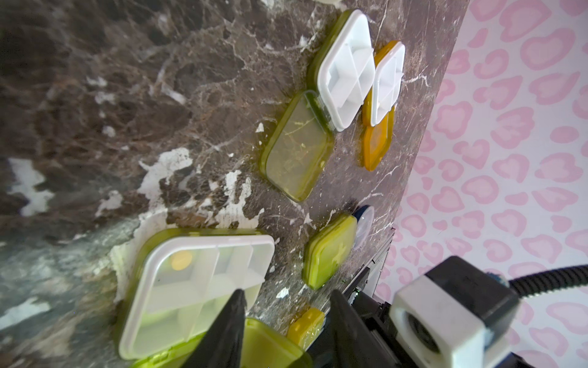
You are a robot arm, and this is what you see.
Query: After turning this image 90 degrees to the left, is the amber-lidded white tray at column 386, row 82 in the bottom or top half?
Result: top
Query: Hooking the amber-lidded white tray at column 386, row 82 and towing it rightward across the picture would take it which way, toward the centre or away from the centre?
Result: away from the centre
